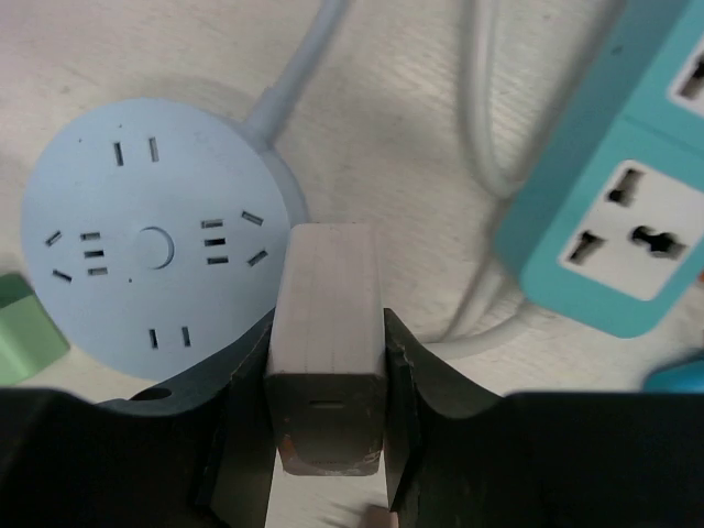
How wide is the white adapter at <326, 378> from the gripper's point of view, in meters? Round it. 0.03 m
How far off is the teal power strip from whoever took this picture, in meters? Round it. 0.12 m
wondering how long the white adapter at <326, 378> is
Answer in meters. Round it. 0.07 m
